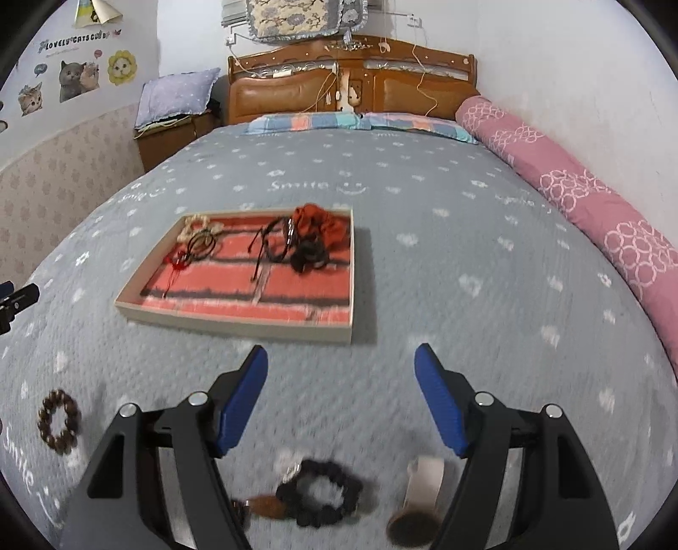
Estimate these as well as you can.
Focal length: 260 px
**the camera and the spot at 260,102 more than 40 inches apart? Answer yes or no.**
yes

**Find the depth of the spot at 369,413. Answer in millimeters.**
217 millimeters

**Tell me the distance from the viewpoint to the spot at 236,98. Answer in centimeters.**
142.8 centimeters

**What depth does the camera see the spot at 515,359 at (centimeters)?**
24.5 centimeters

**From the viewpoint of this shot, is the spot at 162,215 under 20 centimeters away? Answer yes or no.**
no

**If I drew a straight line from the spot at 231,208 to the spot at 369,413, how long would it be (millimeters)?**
490 millimeters

